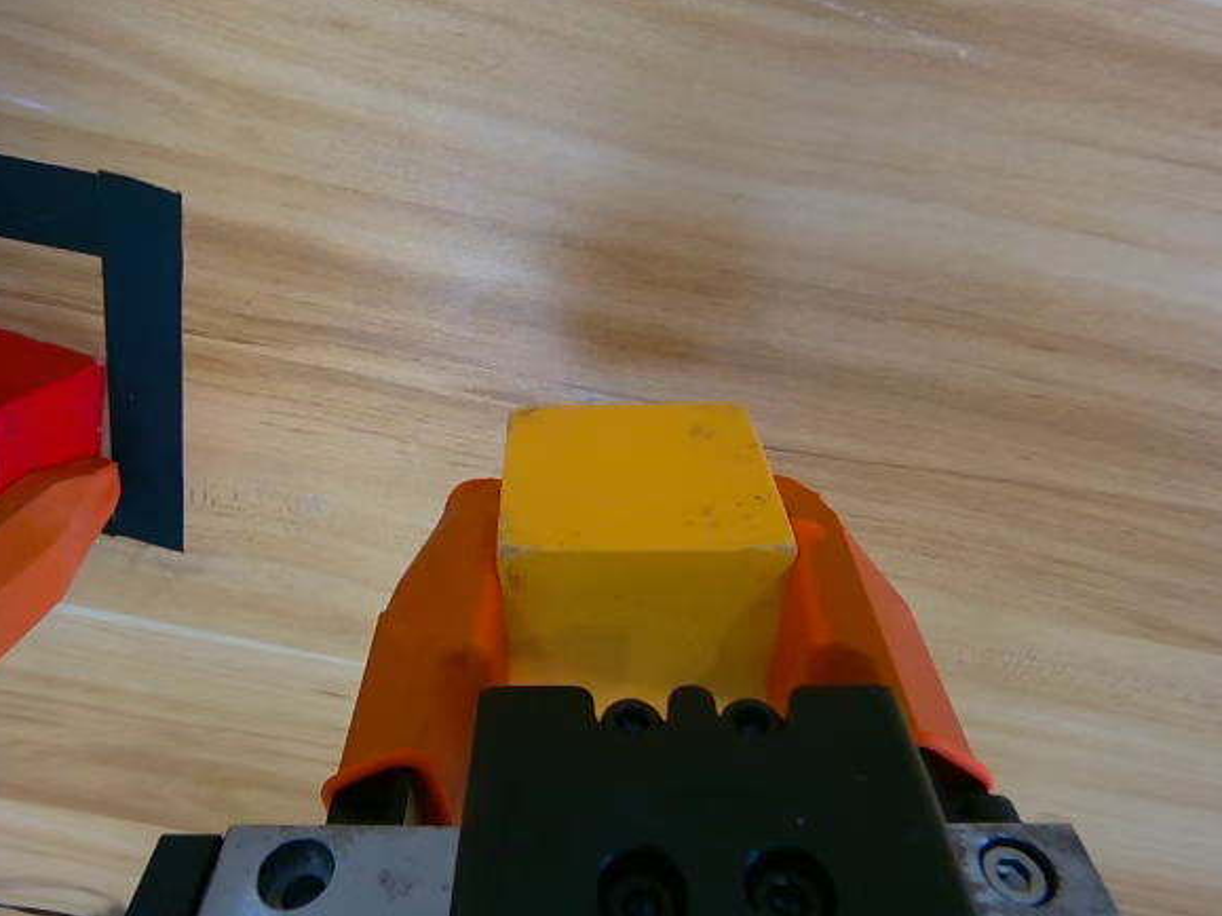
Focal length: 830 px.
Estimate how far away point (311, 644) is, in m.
0.251
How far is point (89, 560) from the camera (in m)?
0.241
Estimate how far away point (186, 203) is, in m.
0.195
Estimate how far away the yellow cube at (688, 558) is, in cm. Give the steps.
True span ≈ 4.2 cm
Edges: (499, 558), (792, 558)
Span in the image = 792 - 499 = 293 px
Depth = focal length * true span / span in the image = 830 * 4.2 / 293 = 11.9 cm
